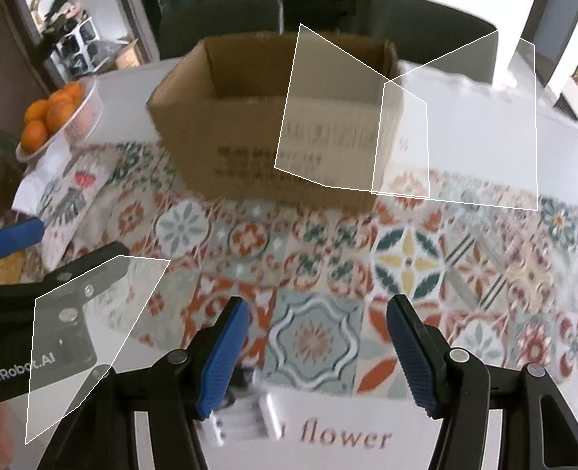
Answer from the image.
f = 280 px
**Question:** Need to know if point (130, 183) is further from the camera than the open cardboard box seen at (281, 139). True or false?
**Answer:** True

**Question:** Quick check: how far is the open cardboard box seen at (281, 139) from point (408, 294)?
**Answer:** About 20.4 centimetres, straight-line.

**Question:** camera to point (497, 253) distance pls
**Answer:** I'd say 28.2 centimetres.

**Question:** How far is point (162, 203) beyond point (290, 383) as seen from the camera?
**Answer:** Roughly 11.1 centimetres.

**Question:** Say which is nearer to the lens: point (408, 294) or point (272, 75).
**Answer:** Point (408, 294), it seems.

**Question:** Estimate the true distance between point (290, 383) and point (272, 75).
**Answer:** Best guess: 36.3 centimetres.

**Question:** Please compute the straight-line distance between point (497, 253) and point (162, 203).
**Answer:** Around 45.3 centimetres, point to point.

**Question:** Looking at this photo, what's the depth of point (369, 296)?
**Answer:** Estimated at 28.2 centimetres.

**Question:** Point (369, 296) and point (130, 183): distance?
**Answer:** Roughly 38.2 centimetres in a straight line.

